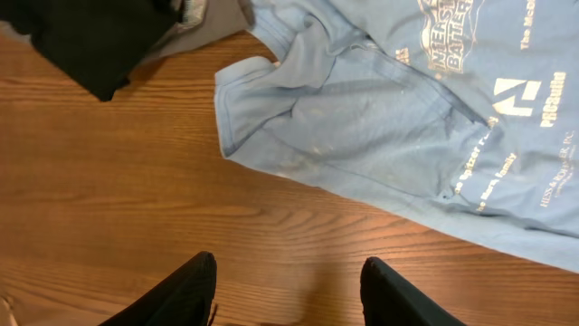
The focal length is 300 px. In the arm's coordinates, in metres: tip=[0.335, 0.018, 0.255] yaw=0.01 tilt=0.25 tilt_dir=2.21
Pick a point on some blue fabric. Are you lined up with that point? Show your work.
Blue fabric: at (414, 118)
Where the gripper would land: (323, 137)
Gap right in the image ≈ 0.100 m
Gap up in the image ≈ 0.025 m
Image right, in the arm's axes = (cos(yaw), sin(yaw)) = (cos(0.01), sin(0.01)) = (1.000, 0.010)
Image up, in the arm's axes = (-sin(yaw), cos(yaw)) = (-0.010, 1.000)
Move = gap right * image right + gap up * image up = 0.100 * (1.000, 0.010) + 0.025 * (-0.010, 1.000) = (0.100, 0.026) m
Target = tip + move = (0.335, 0.018) + (0.100, 0.026) = (0.435, 0.044) m
Length of the move = sqrt(0.100^2 + 0.026^2) = 0.103 m
Lined up (within 0.02 m)? 0.103 >= 0.02, so no
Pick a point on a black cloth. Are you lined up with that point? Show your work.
Black cloth: at (95, 35)
Where the gripper would land: (323, 137)
Gap right in the image ≈ -0.208 m
Gap up in the image ≈ 0.100 m
Image right, in the arm's axes = (cos(yaw), sin(yaw)) = (cos(0.01), sin(0.01)) = (1.000, 0.010)
Image up, in the arm's axes = (-sin(yaw), cos(yaw)) = (-0.010, 1.000)
Move = gap right * image right + gap up * image up = -0.208 * (1.000, 0.010) + 0.100 * (-0.010, 1.000) = (-0.209, 0.098) m
Target = tip + move = (0.335, 0.018) + (-0.209, 0.098) = (0.126, 0.116) m
Length of the move = sqrt((-0.209)^2 + 0.098^2) = 0.231 m
Lined up (within 0.02 m)? 0.231 >= 0.02, so no
